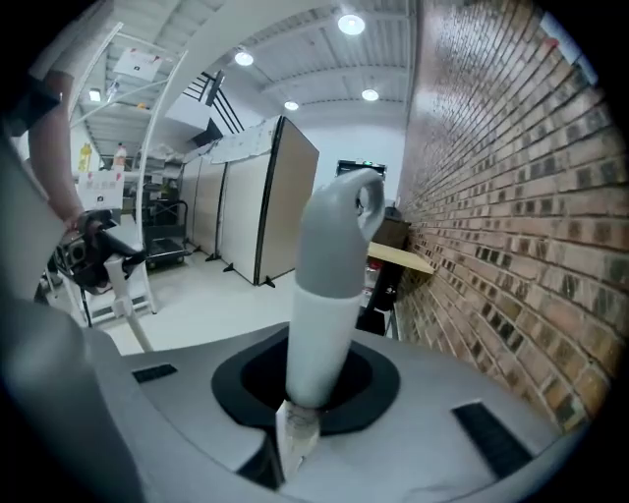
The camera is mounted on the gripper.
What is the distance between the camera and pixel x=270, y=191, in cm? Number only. 134.2
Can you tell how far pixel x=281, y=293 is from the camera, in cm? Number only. 155.7
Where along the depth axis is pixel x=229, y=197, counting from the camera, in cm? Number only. 169.7
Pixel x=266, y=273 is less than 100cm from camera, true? no
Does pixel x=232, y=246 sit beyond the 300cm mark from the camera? no
